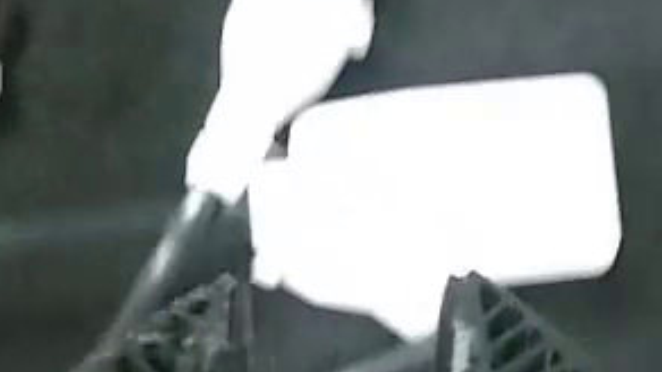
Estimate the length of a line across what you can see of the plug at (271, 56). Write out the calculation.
True size ≈ 2.0 cm
Edges: (220, 44), (340, 72)
Size in pixels = sqrt((340 - 220)^2 + (72 - 44)^2) = 123 px
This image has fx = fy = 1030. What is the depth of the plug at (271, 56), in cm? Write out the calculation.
Depth = focal length * true size / size in pixels = 1030 * 2.0 / 123 = 16.7 cm
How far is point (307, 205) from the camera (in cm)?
16.6
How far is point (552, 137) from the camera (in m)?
0.16
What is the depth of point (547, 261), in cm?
16.4
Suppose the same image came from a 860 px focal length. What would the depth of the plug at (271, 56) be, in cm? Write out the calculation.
Depth = focal length * true size / size in pixels = 860 * 2.0 / 123 = 14.0 cm
